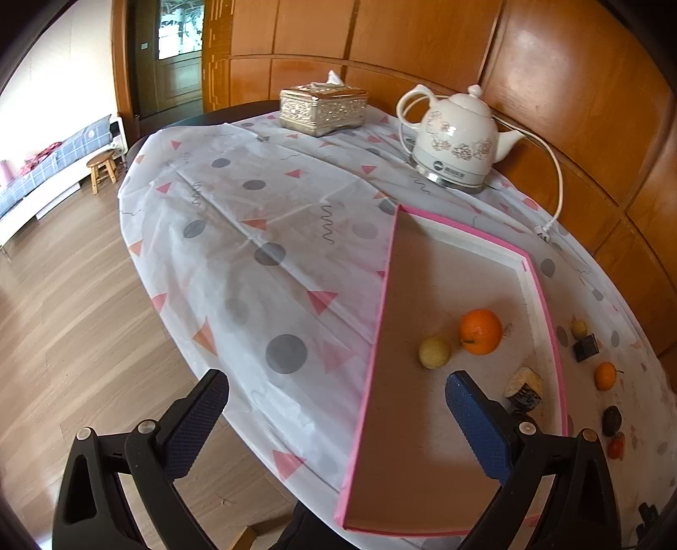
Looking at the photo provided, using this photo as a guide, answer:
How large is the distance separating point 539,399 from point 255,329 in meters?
0.24

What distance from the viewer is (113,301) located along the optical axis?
2.345 ft

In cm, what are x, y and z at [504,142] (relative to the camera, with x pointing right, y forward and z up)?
(29.2, 32.4, 26.4)

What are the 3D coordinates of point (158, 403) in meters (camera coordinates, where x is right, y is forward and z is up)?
(-0.512, 0.567, -0.311)

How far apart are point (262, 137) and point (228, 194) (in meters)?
0.21

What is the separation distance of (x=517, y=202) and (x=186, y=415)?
58.5 cm

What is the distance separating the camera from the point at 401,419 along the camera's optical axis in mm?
163

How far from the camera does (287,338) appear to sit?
192 millimetres

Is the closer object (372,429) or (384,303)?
(372,429)

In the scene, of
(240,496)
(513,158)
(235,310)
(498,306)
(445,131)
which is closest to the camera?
(235,310)

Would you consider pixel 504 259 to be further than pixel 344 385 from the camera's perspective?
Yes

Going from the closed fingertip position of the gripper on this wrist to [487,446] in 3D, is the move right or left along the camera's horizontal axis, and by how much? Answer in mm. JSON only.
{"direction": "right", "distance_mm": 51}

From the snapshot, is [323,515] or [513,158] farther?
[513,158]

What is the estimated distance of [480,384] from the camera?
18.5cm

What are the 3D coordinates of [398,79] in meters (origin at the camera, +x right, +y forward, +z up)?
(0.151, 0.457, 0.524)

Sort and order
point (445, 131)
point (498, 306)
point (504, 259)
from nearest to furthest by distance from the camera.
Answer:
1. point (498, 306)
2. point (504, 259)
3. point (445, 131)

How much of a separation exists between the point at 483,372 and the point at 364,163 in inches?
13.81

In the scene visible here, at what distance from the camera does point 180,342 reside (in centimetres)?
20.3

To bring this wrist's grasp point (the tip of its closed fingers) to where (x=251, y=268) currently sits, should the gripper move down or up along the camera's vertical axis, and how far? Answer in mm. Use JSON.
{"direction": "up", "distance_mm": 58}

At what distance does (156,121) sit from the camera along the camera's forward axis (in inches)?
87.64

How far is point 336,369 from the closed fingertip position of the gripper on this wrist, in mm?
56

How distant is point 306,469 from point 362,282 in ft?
0.54

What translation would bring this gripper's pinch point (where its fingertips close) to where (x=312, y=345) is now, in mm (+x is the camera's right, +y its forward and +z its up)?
(-18, 60, -3)

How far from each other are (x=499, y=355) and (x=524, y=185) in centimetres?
42.2

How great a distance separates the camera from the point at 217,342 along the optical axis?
0.648ft

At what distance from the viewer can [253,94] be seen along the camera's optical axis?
2.706ft

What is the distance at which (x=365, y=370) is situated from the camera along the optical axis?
18.5 centimetres
